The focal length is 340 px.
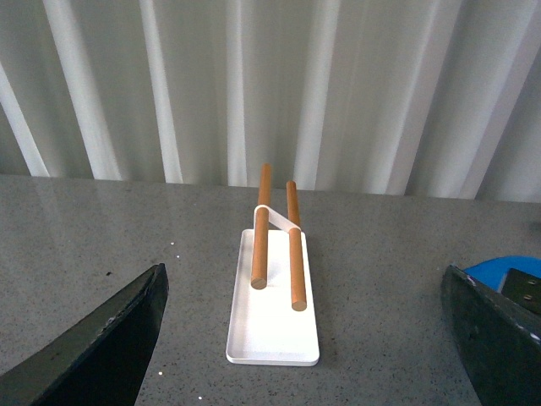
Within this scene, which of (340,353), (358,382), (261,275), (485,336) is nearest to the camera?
(485,336)

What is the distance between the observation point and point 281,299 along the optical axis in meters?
0.46

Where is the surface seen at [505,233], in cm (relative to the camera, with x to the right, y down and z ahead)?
(44.3, 4.8, 62.7)

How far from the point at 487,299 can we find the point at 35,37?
797mm

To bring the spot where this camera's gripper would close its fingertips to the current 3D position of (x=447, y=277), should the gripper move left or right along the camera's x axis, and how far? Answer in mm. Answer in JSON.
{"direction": "right", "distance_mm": 44}

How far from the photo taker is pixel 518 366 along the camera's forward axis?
7.3 centimetres

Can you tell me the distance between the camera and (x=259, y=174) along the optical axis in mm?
732

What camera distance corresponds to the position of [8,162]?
764 mm

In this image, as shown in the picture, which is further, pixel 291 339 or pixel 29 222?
pixel 29 222

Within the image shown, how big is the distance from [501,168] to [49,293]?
88.6 centimetres

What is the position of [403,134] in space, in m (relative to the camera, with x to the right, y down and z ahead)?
(0.261, -0.145, 0.655)

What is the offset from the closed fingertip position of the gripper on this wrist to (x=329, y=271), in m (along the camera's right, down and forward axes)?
(0.082, 0.075, 0.416)

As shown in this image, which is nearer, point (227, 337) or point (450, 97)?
point (227, 337)

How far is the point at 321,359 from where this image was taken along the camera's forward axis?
386mm

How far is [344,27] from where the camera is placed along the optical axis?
0.56 m

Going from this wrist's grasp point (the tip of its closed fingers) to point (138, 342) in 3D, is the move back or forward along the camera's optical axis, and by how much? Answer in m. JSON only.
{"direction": "back", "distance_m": 0.020}

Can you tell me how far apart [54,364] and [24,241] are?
0.61 meters

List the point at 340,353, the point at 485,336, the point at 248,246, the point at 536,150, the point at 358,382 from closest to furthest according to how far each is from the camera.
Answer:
1. the point at 485,336
2. the point at 358,382
3. the point at 340,353
4. the point at 248,246
5. the point at 536,150

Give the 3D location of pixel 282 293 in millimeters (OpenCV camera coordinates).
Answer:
(18, 118, 468)

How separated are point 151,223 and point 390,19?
0.55 metres

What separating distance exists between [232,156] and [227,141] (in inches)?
1.25

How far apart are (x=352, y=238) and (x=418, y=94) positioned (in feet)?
0.95

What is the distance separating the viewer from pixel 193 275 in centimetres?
49.7

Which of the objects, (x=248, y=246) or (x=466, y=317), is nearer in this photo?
(x=466, y=317)

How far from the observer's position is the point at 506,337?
0.07 meters

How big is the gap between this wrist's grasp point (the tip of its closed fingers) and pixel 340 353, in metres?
0.34

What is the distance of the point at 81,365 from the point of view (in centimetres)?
6.2
